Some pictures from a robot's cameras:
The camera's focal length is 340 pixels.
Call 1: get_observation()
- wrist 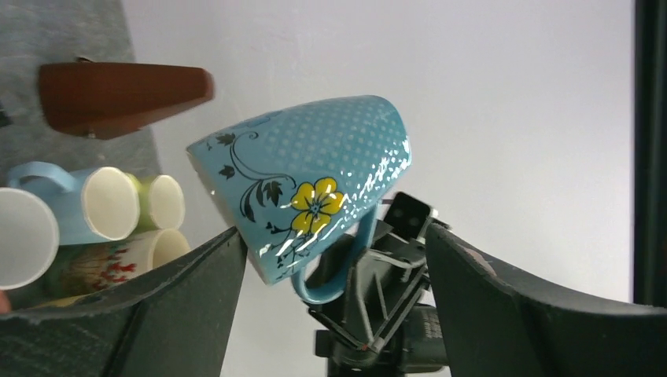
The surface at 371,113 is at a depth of 171 millimeters.
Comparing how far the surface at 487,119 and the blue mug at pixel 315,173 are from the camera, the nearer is the blue mug at pixel 315,173.
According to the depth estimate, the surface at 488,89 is 660 millimeters from the camera.
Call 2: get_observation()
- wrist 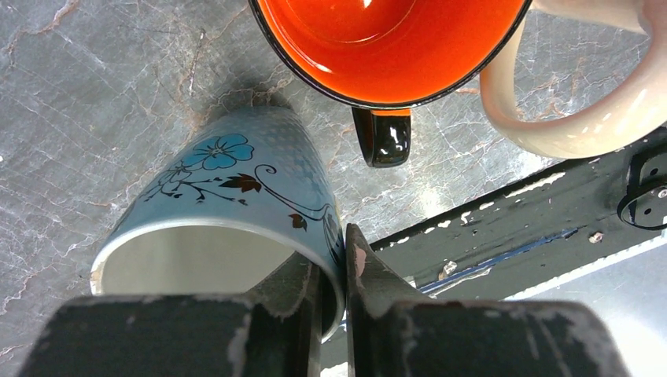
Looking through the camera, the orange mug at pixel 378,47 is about 163 millimeters away.
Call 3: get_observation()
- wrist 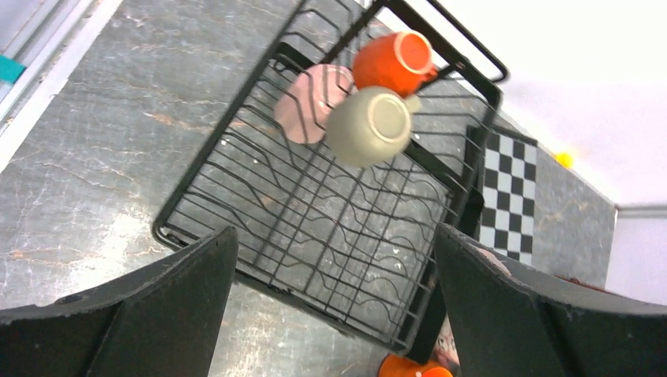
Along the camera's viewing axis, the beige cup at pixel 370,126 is 265 millimeters out.
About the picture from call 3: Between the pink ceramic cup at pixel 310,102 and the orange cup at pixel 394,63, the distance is 124 millimeters.
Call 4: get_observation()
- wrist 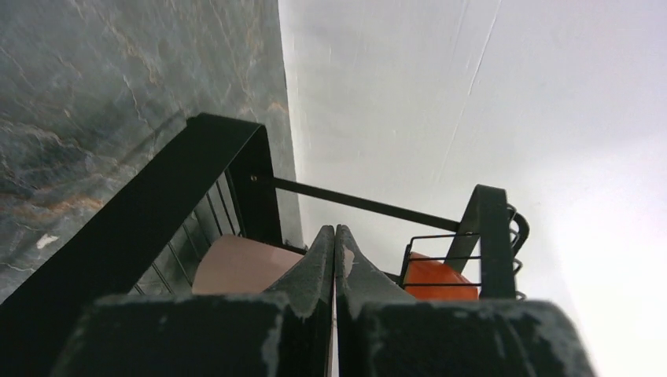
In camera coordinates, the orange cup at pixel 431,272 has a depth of 254 millimeters.
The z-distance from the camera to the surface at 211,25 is 278 millimeters.
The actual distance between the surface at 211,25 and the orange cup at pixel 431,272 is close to 264 millimeters.
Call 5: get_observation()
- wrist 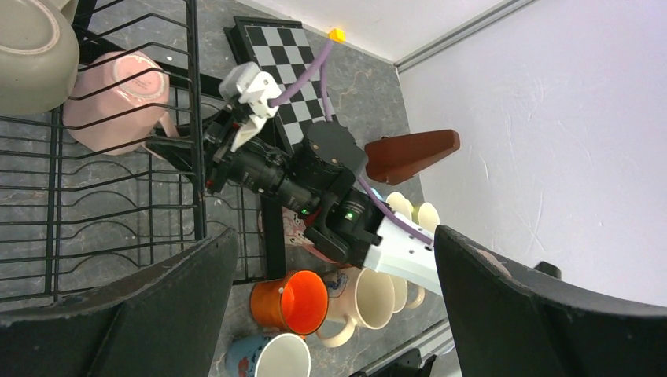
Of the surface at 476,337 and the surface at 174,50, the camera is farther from the surface at 174,50.
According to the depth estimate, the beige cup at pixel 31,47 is 184 millimeters from the camera.
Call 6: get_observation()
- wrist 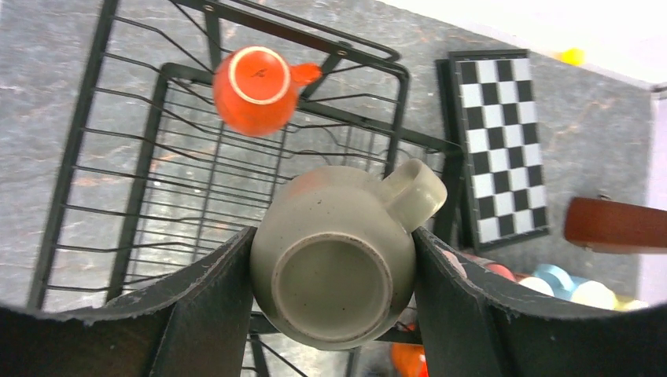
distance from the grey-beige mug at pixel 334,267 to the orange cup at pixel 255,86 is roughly 153 millimeters
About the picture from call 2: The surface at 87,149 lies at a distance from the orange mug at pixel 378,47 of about 166 millimeters.
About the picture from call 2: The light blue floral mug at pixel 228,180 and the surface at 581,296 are 371 millimeters apart.
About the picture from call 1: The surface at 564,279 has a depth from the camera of 734 millimeters.
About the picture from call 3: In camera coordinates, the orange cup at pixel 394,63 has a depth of 283 millimeters.
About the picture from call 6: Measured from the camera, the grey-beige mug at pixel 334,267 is 110 millimeters away.
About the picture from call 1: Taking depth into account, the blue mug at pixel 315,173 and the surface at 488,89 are 626 millimeters apart.
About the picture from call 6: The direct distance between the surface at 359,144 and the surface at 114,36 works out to 336 millimeters.
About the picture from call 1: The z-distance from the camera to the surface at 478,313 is 90 millimeters.
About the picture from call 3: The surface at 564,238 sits 760 millimeters from the camera.
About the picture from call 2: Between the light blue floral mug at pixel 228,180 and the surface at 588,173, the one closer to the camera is the light blue floral mug at pixel 228,180.
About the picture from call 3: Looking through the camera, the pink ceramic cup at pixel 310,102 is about 379 millimeters away.
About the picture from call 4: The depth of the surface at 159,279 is 255 millimeters.
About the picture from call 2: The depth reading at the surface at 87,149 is 187 millimeters.
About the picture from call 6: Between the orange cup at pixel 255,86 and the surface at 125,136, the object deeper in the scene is the surface at 125,136.
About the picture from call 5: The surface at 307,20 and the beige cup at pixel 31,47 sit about 648 millimeters from each other.
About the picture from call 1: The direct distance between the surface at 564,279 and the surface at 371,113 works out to 774 millimeters.
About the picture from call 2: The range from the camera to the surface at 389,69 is 130 millimeters.
